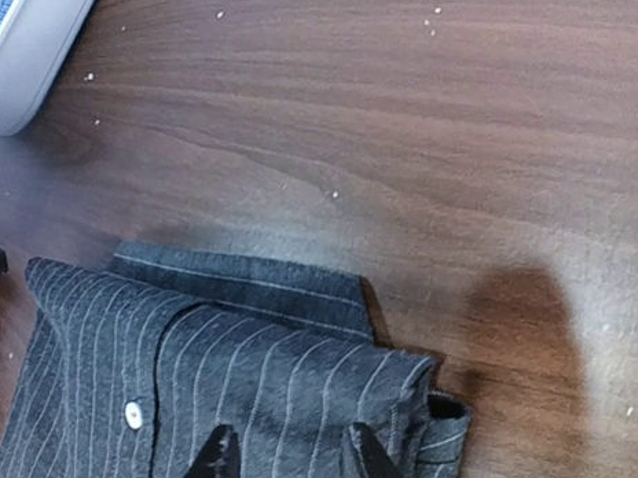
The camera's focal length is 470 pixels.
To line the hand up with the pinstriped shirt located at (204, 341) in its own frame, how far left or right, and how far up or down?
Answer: left by 3.2 cm; down by 3.2 cm
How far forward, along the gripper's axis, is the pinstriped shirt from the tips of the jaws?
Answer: 7.2 cm
